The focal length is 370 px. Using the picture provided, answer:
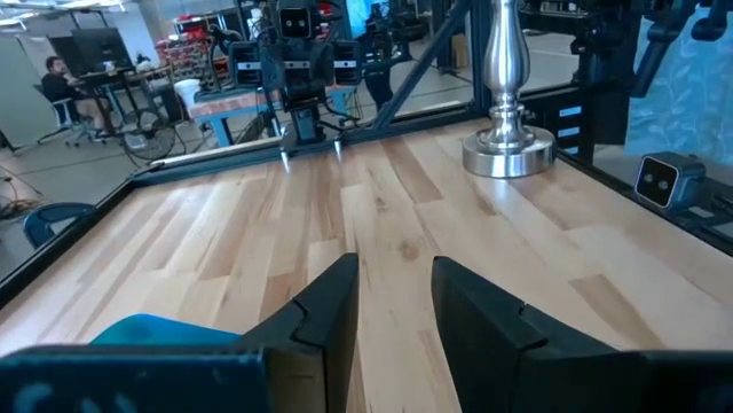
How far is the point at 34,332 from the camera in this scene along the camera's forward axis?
15.14 inches

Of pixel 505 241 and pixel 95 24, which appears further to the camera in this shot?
pixel 95 24

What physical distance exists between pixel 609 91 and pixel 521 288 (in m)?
0.67

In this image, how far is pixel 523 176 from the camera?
507 mm

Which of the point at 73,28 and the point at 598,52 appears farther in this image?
the point at 73,28

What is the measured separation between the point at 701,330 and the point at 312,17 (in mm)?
554

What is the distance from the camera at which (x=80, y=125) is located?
3699 mm

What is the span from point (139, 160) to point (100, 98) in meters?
0.88

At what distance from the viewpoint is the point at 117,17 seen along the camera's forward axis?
345.7cm

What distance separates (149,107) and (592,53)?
4.11m

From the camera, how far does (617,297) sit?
0.29m

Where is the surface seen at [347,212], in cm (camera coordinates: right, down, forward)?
(-2.9, 0.4, 49.8)

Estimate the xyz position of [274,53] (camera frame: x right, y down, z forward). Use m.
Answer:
(-0.133, -0.220, 0.519)

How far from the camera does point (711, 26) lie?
56.9 centimetres

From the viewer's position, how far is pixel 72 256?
524 mm

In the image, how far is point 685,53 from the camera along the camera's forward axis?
6.465 ft

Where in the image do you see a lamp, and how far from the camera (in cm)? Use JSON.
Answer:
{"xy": [511, 155], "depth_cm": 50.5}

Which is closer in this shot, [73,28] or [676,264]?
[676,264]
